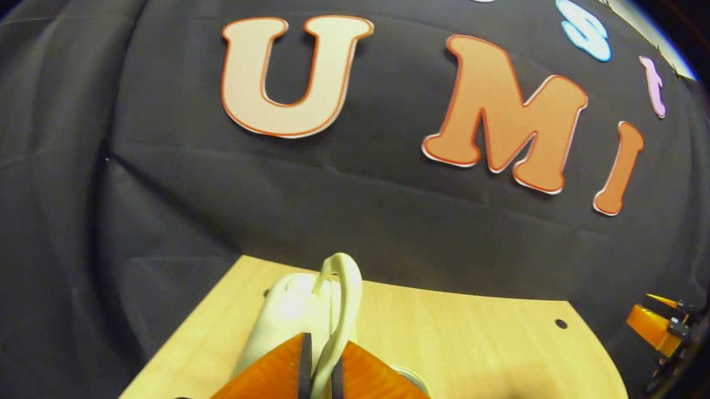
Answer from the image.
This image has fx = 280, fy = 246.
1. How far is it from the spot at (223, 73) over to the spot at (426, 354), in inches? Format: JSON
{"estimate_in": 31.0}
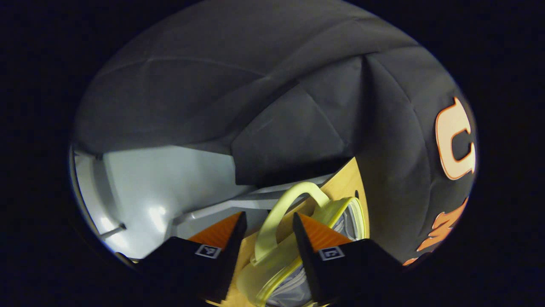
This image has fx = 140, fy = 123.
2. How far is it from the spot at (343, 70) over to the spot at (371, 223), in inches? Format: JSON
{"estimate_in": 30.1}
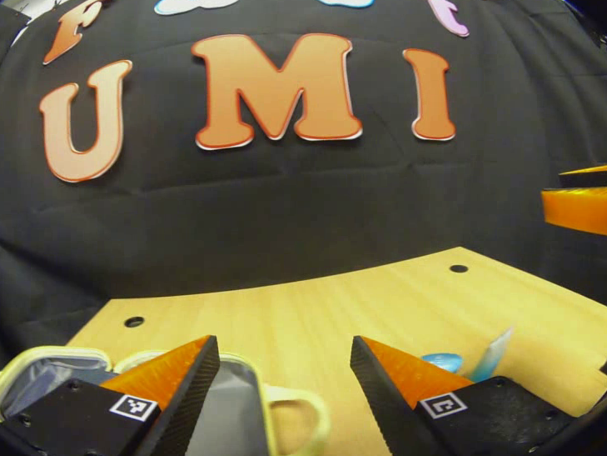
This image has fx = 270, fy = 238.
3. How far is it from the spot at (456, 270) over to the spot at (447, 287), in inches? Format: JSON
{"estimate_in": 4.1}
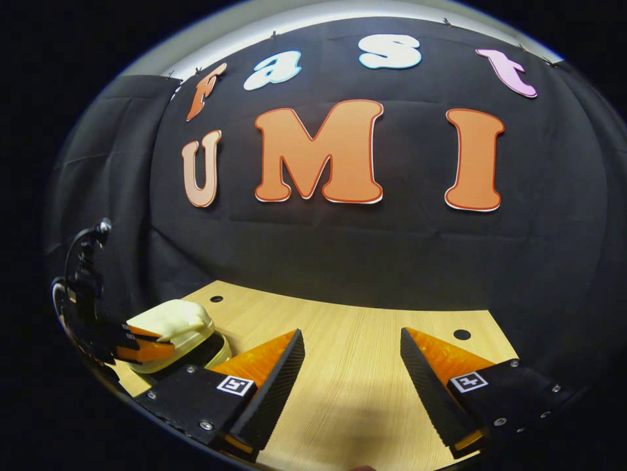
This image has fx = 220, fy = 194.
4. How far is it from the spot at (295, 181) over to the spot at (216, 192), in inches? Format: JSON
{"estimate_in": 11.8}
